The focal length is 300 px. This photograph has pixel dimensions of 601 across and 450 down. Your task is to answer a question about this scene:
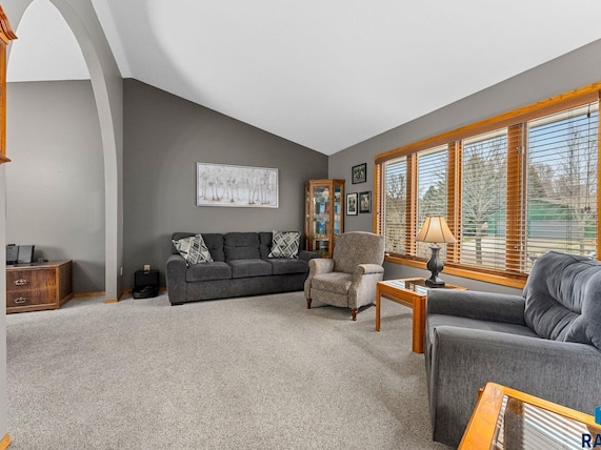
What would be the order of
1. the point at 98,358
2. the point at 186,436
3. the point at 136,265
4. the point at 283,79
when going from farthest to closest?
the point at 136,265 > the point at 283,79 > the point at 98,358 > the point at 186,436

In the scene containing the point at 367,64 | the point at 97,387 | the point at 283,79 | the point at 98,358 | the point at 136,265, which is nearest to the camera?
the point at 97,387

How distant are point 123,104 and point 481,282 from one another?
16.9ft

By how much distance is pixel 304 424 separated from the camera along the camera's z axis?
5.20ft

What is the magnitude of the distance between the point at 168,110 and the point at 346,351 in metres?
4.34

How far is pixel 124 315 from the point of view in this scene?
3310 millimetres

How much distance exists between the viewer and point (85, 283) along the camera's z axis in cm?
405

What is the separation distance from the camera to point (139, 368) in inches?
84.0

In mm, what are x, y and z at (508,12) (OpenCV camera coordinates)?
(1387, -1423, 2017)

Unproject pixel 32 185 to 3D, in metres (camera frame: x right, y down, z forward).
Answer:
(-3.58, -0.53, 3.82)

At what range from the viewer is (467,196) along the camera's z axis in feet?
10.3

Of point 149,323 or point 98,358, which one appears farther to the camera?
point 149,323

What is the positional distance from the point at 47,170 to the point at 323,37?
394cm

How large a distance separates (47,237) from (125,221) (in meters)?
0.94

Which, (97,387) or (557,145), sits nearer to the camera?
(97,387)

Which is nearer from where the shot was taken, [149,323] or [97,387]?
[97,387]

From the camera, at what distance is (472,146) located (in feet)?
10.1

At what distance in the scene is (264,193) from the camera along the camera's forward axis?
5.20 metres

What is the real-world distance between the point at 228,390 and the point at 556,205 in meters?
2.80

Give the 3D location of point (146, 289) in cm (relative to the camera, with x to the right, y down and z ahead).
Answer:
(-216, 91, 408)

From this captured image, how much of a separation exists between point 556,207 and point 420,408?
1897mm

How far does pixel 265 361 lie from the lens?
7.47 feet

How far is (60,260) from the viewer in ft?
12.8
